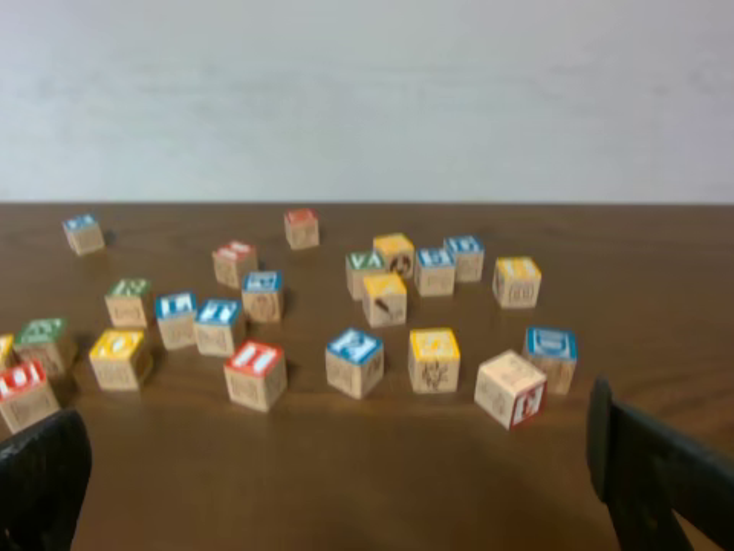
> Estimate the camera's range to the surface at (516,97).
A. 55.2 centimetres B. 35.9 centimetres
A
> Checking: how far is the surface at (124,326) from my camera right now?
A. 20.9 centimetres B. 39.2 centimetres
B
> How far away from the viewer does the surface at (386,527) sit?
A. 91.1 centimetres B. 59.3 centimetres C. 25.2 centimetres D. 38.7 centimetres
C
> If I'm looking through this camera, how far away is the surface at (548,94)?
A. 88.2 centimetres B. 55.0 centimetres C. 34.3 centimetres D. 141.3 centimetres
B
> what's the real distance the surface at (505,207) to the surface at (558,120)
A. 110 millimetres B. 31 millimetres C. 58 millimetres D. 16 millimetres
A
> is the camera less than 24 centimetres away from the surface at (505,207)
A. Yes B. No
B
